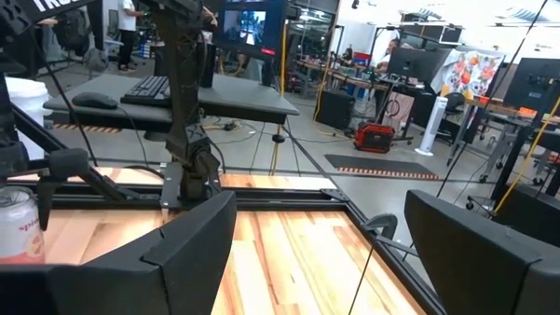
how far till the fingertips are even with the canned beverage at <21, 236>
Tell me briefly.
The approach depth from the fingertips to the canned beverage at <21, 236> is about 0.204 meters.
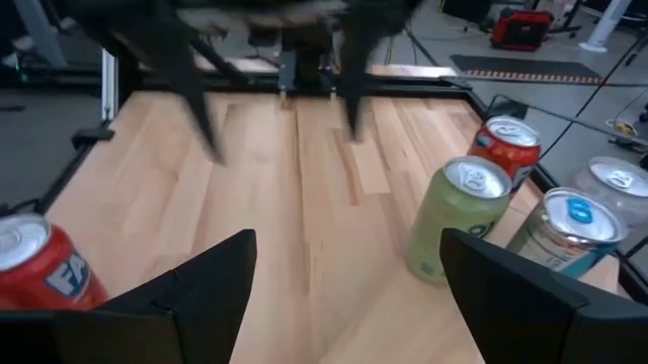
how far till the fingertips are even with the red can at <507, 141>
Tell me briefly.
The approach depth from the fingertips to the red can at <507, 141> is about 0.222 meters.
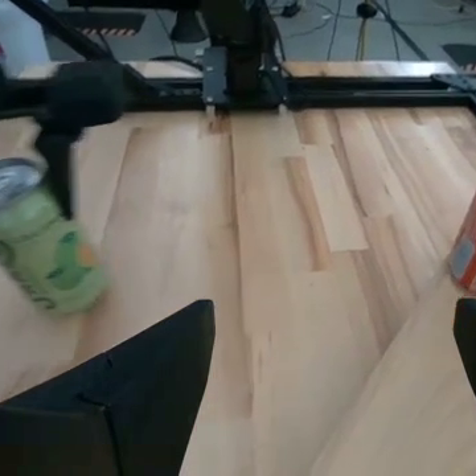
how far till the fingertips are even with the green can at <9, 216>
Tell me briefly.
The approach depth from the fingertips to the green can at <9, 216> is about 0.174 meters.
